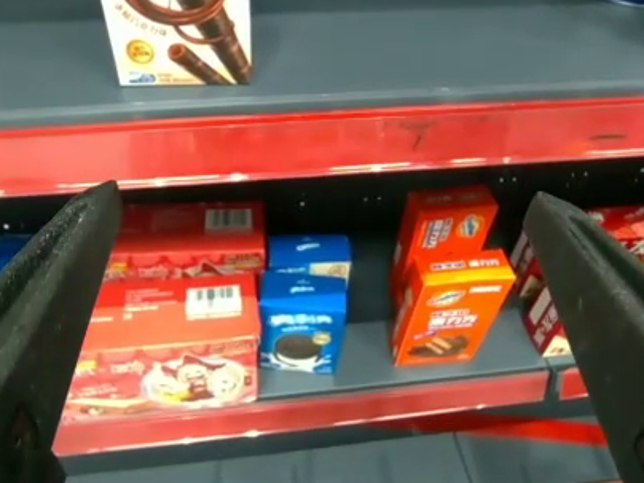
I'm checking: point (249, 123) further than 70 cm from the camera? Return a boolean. False
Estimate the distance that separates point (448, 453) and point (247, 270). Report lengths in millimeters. roughly 555 mm
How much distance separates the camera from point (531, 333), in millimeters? I'd estimate 717 mm.
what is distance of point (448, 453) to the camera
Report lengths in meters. Maybe 0.920 m.
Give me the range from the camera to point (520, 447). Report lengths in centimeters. The depth is 95.9 cm.
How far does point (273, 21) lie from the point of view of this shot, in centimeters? Around 39.4 cm.
